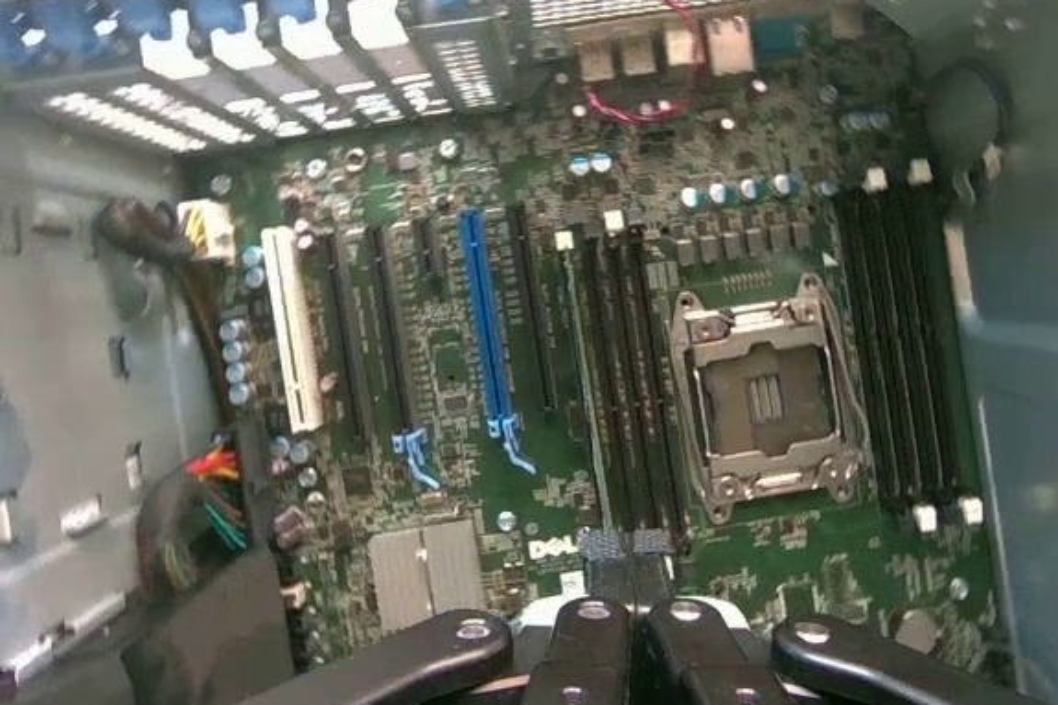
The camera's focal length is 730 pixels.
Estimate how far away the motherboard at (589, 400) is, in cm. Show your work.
True span ~ 30.9 cm
Edges: (270, 460), (952, 333)
Span in the image = sqrt((952 - 270)**2 + (460 - 333)**2) = 694 px
Depth = focal length * true span / span in the image = 730 * 30.9 / 694 = 32.5 cm
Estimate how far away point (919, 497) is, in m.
0.32
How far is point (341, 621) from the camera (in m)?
0.32
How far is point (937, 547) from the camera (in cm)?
32.8
